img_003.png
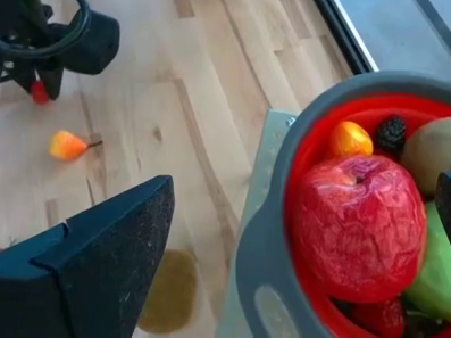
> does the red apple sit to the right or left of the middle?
right
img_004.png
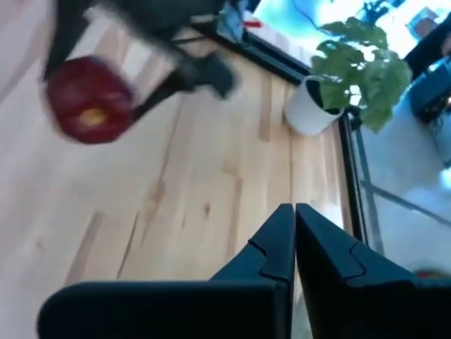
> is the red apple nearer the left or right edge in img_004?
left
